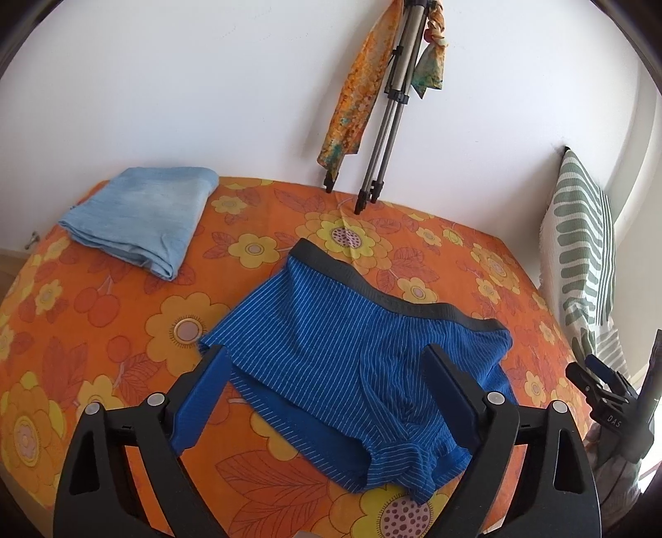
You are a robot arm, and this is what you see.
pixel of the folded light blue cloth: (x=141, y=219)
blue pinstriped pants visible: Yes
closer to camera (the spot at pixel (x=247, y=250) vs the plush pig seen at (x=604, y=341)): Can't see any plush pig
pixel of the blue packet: No blue packet in this image
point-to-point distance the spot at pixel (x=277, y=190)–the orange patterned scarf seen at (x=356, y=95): 0.250 meters
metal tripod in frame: Yes
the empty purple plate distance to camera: Empty purple plate not found
